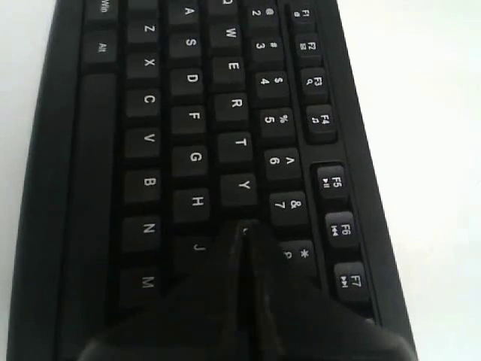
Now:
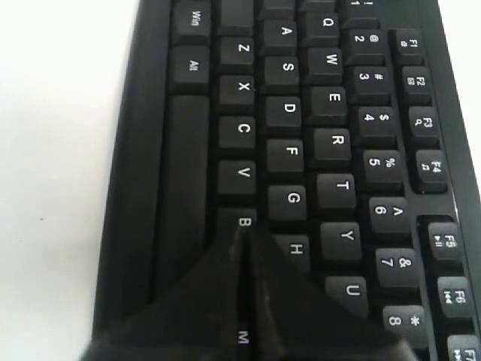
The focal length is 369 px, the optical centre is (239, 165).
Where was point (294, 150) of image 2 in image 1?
[197, 114]
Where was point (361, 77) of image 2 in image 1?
[258, 46]
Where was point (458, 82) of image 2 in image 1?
[355, 46]
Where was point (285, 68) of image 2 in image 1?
[188, 43]
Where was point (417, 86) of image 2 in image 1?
[308, 50]
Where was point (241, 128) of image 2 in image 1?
[147, 99]
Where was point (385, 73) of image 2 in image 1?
[279, 41]
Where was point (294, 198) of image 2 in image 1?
[197, 157]
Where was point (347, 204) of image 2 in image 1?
[244, 158]
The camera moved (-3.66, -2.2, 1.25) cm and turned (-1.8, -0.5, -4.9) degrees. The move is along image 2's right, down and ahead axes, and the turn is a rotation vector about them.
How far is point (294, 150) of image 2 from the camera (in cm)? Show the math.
Match in image 1: (197, 114)
Lens distortion: small
Without the rotation = (197, 114) rotated by (1.8, 0.5, 4.9) degrees = (205, 99)
Parallax in x = 205 - 294 = -89 px
Pixels from centre = 205 - 239 = -34 px
Depth = (focal length * move right - pixels from centre * move ahead) / parallax = (369 * (-3.66) - (-34) * 1.25) / (-89) = (-1350.54 - (-42.5)) / (-89) = -1308.04 / (-89) = 14.7 cm
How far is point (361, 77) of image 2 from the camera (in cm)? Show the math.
Match in image 1: (258, 46)
Lens distortion: small
Without the rotation = (258, 46) rotated by (1.8, 0.5, 4.9) degrees = (272, 35)
Parallax in x = 272 - 361 = -89 px
Pixels from centre = 272 - 239 = 33 px
Depth = (focal length * move right - pixels from centre * move ahead) / parallax = (369 * (-3.66) - 33 * 1.25) / (-89) = (-1350.54 - 41.25) / (-89) = -1391.79 / (-89) = 15.6 cm
